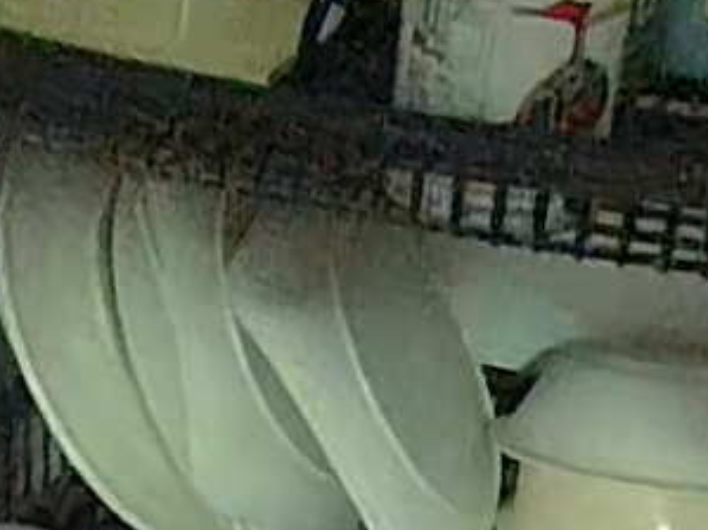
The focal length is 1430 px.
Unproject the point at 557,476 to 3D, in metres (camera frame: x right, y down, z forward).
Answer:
(0.100, 0.104, 0.708)

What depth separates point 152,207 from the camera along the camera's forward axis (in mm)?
641

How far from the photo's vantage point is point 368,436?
2.192 ft

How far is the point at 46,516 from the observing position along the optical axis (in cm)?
69.4

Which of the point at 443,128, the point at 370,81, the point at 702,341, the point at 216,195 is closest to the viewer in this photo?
the point at 443,128

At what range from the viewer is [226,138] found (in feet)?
1.997

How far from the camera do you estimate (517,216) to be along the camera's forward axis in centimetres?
50.5

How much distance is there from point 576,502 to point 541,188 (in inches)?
9.73

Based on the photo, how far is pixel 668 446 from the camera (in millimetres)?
687

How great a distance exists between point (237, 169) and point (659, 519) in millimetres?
254

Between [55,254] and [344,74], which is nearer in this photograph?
[344,74]

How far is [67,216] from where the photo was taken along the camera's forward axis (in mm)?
647

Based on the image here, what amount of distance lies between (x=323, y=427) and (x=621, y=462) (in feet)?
0.466

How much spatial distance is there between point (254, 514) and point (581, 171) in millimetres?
262

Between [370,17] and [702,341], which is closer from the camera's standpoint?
[370,17]

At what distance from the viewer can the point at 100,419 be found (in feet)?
2.176

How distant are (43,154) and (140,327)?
0.090 metres

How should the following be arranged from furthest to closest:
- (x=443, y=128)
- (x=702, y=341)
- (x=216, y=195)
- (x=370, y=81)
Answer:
(x=702, y=341)
(x=216, y=195)
(x=370, y=81)
(x=443, y=128)

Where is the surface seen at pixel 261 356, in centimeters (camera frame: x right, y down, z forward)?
(-4.2, 4.2, 65.4)

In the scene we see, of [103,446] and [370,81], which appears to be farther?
[103,446]

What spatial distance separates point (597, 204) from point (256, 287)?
7.61 inches

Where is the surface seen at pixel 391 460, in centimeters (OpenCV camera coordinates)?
(1.8, 9.1, 67.1)

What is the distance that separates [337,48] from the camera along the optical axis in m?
0.538
